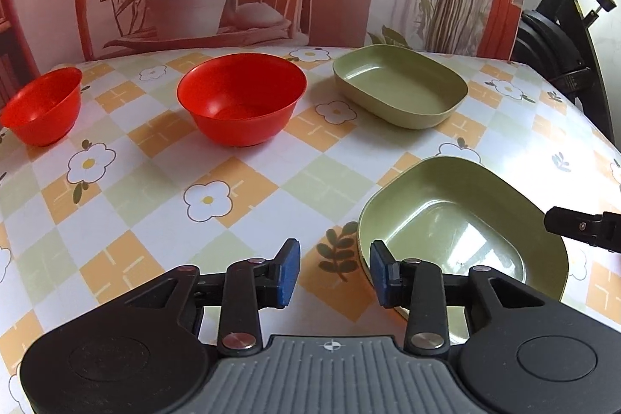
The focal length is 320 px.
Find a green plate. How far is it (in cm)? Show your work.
Location: (397, 83)
Edges: (341, 56), (451, 111)
Apparent size = sqrt((451 - 341)^2 + (111 - 56)^2) = 123 px
Physical size: about 14.9 cm
Depth = focal length * physical size / apparent size = 320 * 14.9 / 123 = 38.8 cm
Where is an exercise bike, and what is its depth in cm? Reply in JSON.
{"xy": [553, 42], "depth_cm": 62.5}
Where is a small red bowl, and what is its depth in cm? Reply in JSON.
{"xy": [240, 98], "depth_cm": 32.0}
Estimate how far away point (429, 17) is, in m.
0.591
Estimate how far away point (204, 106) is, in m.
0.293
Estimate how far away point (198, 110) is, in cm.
28.2
